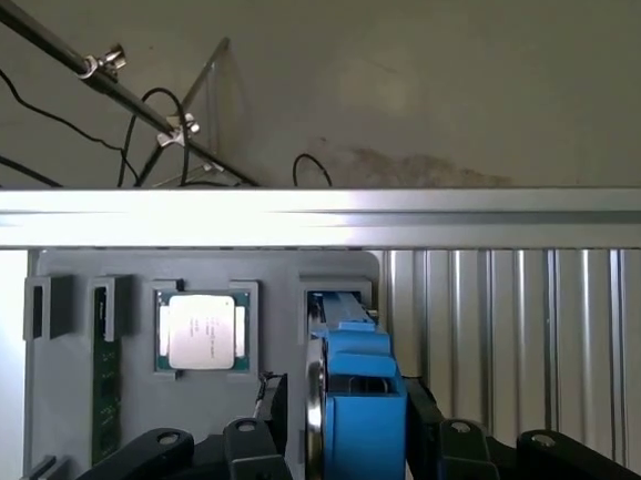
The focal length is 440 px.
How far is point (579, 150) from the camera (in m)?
1.09
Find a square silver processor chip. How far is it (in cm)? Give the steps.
Pixel: (201, 325)
Edges: (160, 332), (244, 332)
Size in pixels = 244 - 160 = 84 px
Real size ~ 4.9 cm
Depth = focal length * real size / size in pixels = 440 * 4.9 / 84 = 25.7 cm
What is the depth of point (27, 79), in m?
1.12
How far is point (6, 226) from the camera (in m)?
0.27
